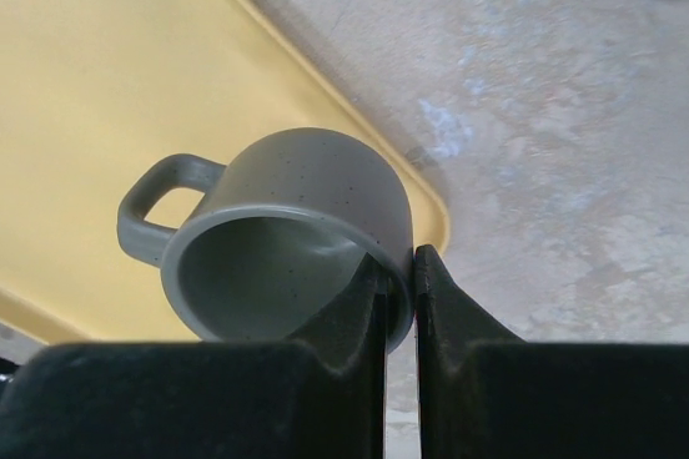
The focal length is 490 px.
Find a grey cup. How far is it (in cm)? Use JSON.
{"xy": [302, 241], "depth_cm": 16.8}
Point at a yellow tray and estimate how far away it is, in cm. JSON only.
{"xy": [139, 60], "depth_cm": 19.3}
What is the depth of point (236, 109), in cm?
20.7
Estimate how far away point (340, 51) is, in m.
0.198
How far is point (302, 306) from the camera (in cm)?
15.9
